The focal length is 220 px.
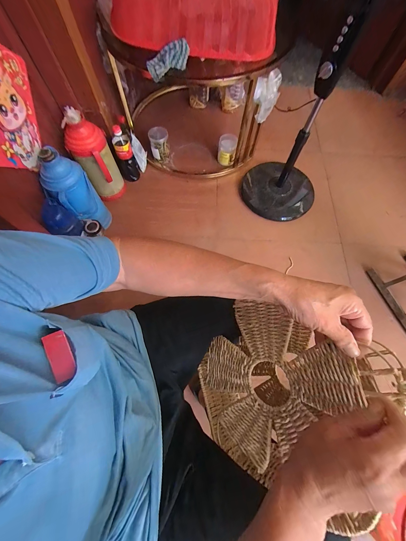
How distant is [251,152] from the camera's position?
119.7 centimetres

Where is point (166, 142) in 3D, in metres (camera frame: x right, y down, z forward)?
(-0.182, -0.635, 1.095)

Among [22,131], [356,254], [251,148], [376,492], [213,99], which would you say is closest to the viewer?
[376,492]

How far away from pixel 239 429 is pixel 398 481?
25.1 cm

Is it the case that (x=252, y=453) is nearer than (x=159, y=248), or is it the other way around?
(x=159, y=248)

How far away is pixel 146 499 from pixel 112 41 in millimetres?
1157

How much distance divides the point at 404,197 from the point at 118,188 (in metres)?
1.477

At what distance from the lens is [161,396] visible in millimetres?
436

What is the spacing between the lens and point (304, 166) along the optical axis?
1151 millimetres

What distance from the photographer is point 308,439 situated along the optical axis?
0.263m

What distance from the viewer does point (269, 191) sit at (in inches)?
43.20

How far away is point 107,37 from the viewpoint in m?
0.698

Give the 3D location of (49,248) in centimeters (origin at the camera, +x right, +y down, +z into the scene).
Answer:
(-17.2, -2.5, 24.7)

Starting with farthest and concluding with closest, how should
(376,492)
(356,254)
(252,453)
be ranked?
1. (356,254)
2. (252,453)
3. (376,492)

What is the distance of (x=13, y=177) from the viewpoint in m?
0.648

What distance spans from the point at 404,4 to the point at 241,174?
1.308 m

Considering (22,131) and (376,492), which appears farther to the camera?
(22,131)

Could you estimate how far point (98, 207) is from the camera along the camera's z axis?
866mm

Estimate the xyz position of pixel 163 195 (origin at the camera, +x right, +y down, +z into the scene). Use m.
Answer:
(-0.203, -0.382, 1.119)

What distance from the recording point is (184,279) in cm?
31.3

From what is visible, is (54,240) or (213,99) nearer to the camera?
(54,240)

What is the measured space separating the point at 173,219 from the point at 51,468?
98.7cm

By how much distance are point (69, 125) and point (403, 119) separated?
1732 millimetres
